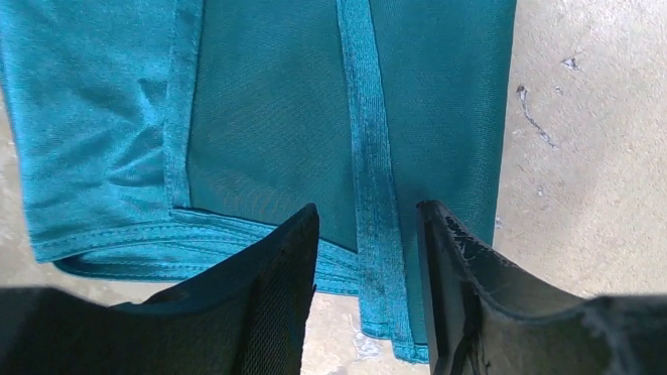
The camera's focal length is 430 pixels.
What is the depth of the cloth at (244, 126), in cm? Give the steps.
Real size ≈ 18.1 cm
Opposite edges: (12, 126), (502, 126)
Size in the image = 502 − 12 = 490 px
Distance = focal length × real size ÷ size in the image = 430 × 18.1 ÷ 490 = 15.9 cm
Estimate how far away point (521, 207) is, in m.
0.18
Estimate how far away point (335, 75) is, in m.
0.15
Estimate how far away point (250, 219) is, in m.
0.17
